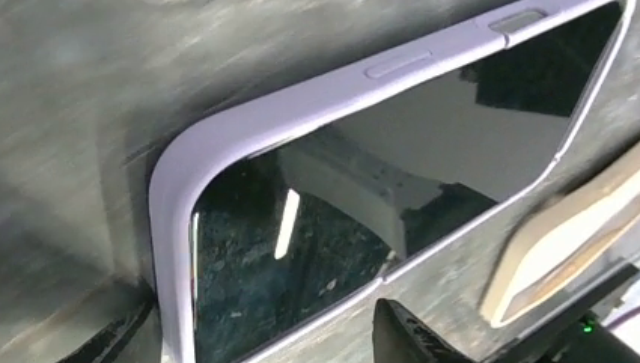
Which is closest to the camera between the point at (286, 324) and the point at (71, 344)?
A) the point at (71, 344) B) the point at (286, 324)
A
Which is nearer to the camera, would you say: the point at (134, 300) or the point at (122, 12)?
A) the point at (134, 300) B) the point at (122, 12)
B
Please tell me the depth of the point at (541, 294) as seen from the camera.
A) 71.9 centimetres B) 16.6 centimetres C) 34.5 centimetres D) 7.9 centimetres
C
